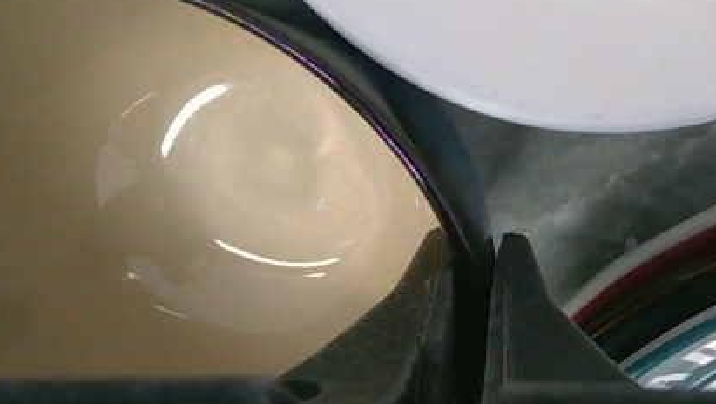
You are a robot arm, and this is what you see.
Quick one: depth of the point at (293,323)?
7.5 in
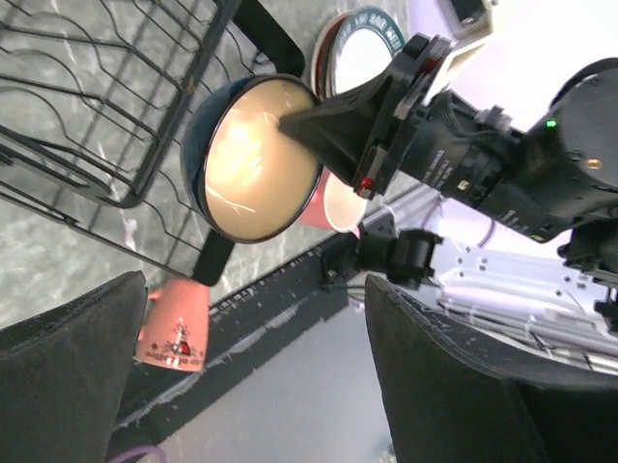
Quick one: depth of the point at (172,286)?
16.6 in
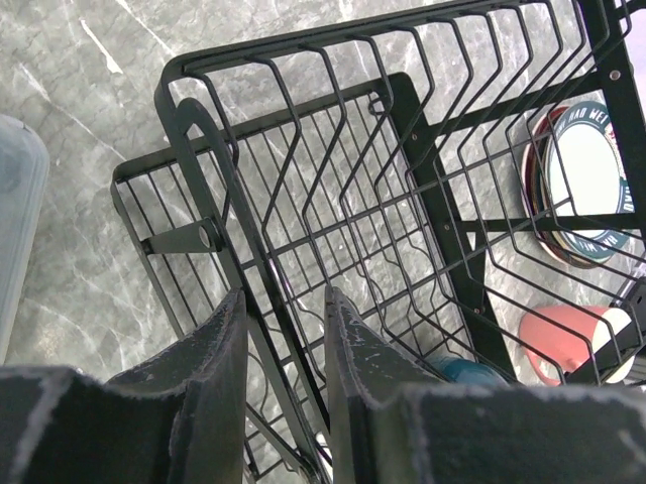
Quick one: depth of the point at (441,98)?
20.4 in
